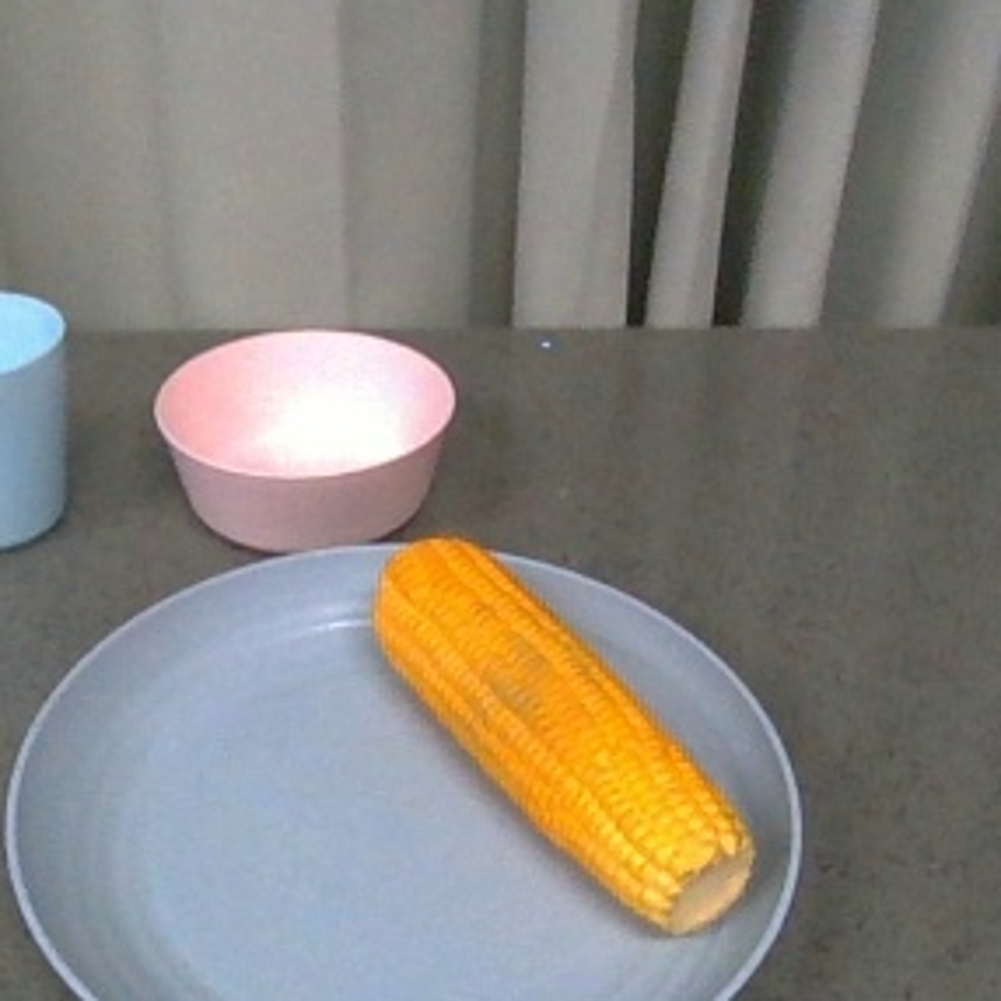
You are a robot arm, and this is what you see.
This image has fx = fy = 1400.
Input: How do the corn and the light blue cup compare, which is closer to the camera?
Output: corn
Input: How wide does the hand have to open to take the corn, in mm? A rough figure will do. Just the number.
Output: 45
